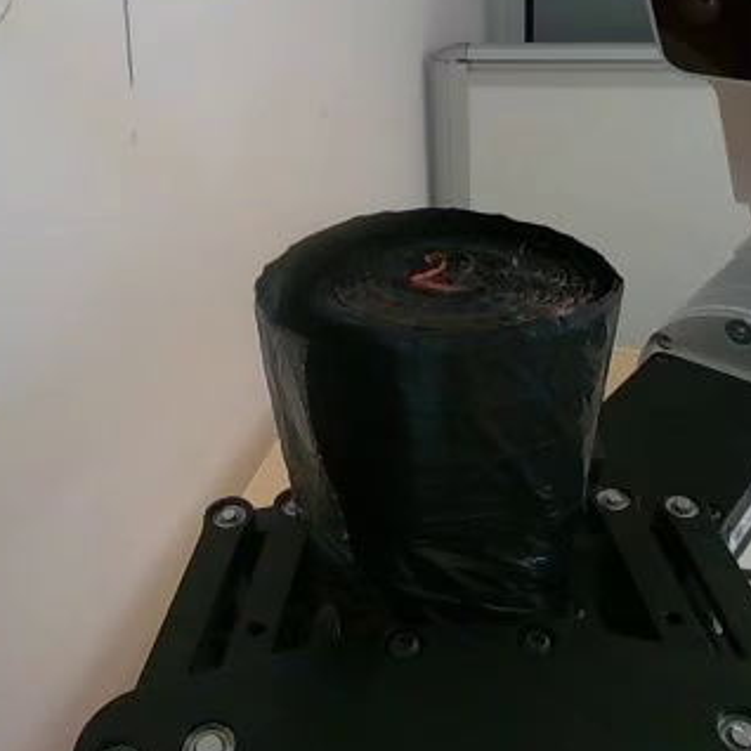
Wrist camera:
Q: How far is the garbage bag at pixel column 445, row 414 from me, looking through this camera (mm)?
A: 119 millimetres
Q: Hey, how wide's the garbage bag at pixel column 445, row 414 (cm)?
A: 4.7 centimetres
